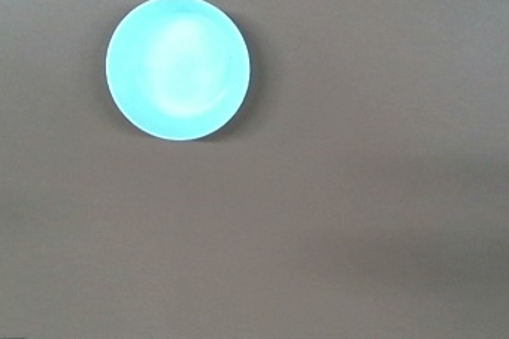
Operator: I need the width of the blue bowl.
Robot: 12.4 cm
